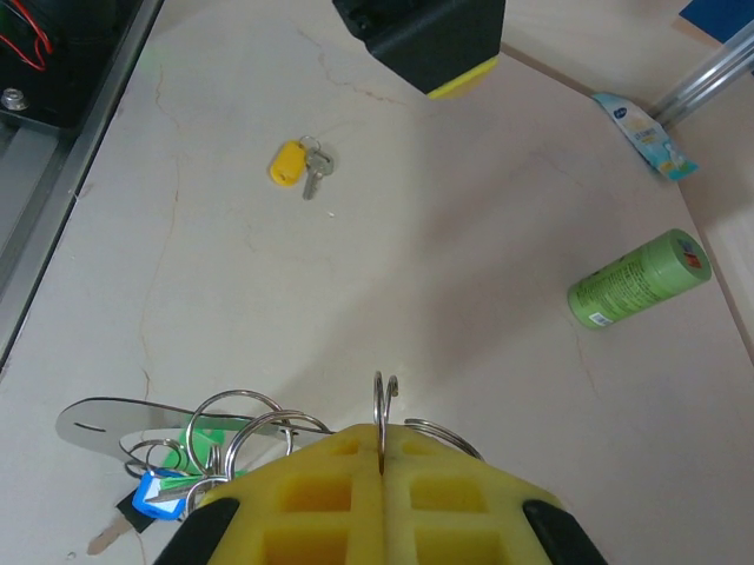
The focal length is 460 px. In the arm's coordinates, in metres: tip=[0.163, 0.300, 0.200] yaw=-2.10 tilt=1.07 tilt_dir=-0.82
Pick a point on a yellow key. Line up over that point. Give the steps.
Yellow key: at (289, 165)
Going straight down, the gripper lands at: (214, 509)
Offset right in the picture ~ 0.012 m
Offset up in the picture ~ 0.242 m
Picture right, in the arm's axes = (cos(yaw), sin(yaw)) = (cos(-2.10), sin(-2.10)) = (-0.505, -0.863)
Picture up, in the arm's axes = (-sin(yaw), cos(yaw)) = (0.863, -0.505)
Move = offset right * picture right + offset up * picture up = 0.012 * (-0.505, -0.863) + 0.242 * (0.863, -0.505) = (0.203, -0.133) m
New position = tip + move = (0.163, 0.300) + (0.203, -0.133) = (0.366, 0.167) m
Distance to move = sqrt(0.203**2 + (-0.133)**2) = 0.243 m
Lined up already (within 0.02 m)? 0.243 >= 0.02, so no
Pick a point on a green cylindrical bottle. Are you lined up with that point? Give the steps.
Green cylindrical bottle: at (666, 267)
Going straight down, the gripper lands at: (214, 509)
Offset right in the picture ~ 0.296 m
Offset up in the picture ~ 0.175 m
Picture right, in the arm's axes = (cos(yaw), sin(yaw)) = (cos(-2.10), sin(-2.10)) = (-0.505, -0.863)
Picture up, in the arm's axes = (-sin(yaw), cos(yaw)) = (0.863, -0.505)
Move = offset right * picture right + offset up * picture up = 0.296 * (-0.505, -0.863) + 0.175 * (0.863, -0.505) = (0.002, -0.344) m
New position = tip + move = (0.163, 0.300) + (0.002, -0.344) = (0.165, -0.044) m
Distance to move = sqrt(0.002**2 + (-0.344)**2) = 0.344 m
Lined up (within 0.02 m)? 0.344 >= 0.02, so no
